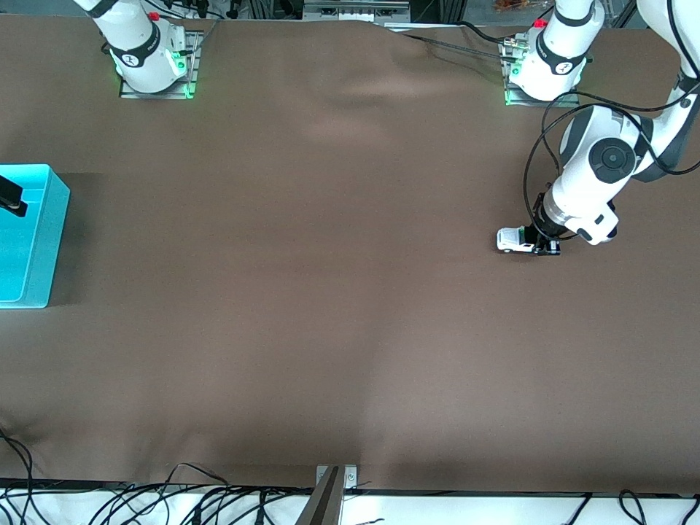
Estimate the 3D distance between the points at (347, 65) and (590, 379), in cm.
96.6
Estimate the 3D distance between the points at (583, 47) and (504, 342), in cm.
69.9
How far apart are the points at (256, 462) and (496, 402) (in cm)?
51.5
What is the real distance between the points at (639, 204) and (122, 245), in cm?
123.8
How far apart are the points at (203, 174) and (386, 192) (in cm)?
45.6
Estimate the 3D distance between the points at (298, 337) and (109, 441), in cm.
43.8
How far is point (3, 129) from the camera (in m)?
1.22
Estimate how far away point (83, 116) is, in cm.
123.2
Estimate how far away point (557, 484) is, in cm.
95.5
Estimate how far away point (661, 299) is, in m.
1.08
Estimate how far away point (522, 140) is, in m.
1.21
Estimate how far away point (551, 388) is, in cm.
101.4
